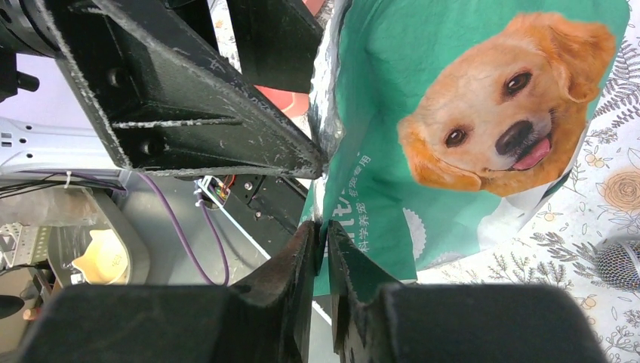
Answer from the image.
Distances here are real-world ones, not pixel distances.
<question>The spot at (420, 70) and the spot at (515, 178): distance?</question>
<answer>106 mm</answer>
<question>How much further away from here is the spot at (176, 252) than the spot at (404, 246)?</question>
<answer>512 mm</answer>
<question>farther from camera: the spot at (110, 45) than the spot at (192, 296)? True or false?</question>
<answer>True</answer>
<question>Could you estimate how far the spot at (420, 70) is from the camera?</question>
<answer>151 mm</answer>
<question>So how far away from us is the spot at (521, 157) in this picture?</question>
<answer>195 mm</answer>
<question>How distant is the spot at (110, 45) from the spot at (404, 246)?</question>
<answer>166 mm</answer>
